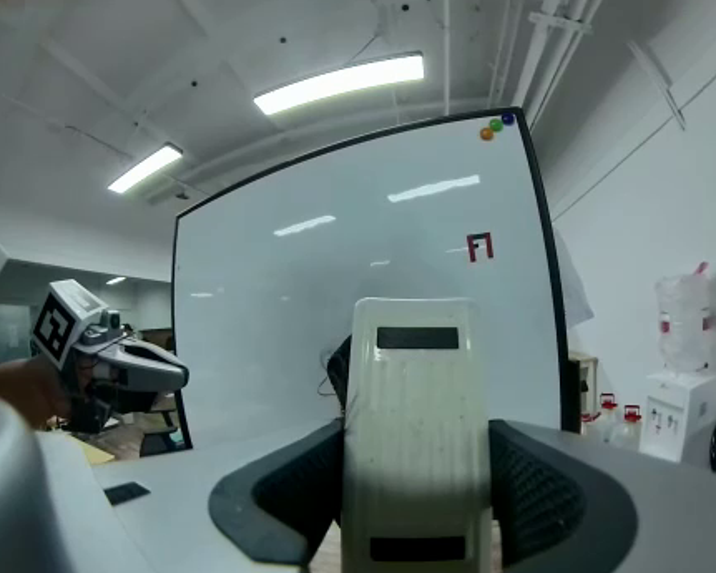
> Please report the distance between the lens and the eraser near (412, 416). No need to be exact. Tell me briefly.
The eraser near (412, 416) sits 8cm from the camera.
> Distance of the spot at (573, 171) relative to the eraser near (412, 416)? No need to be exact. Answer in a sentence.
distance from the eraser near (412, 416) to the spot at (573, 171) is roughly 276cm
> Between the spot at (230, 166) and the spot at (394, 309), what's closest to the camera? Answer in a sentence.
Between the spot at (230, 166) and the spot at (394, 309), the one more in the foreground is the spot at (394, 309).
> Give the depth of the spot at (364, 180) relative to the camera. No need to be exact. Answer in a sentence.
In camera coordinates, the spot at (364, 180) has a depth of 59cm.
> What is the distance between the camera and the spot at (421, 371)? No need to be exact. Answer in a sentence.
By my estimate, the spot at (421, 371) is 9cm from the camera.
> Where along the depth axis is the spot at (334, 279), counting from the camera? No need to be exact. Tell me briefly.
The depth of the spot at (334, 279) is 60cm.
> What is the direct line distance between the spot at (358, 472) and the spot at (394, 309)? No need to be exact. Answer in a sentence.
The spot at (394, 309) lies at a distance from the spot at (358, 472) of about 6cm.
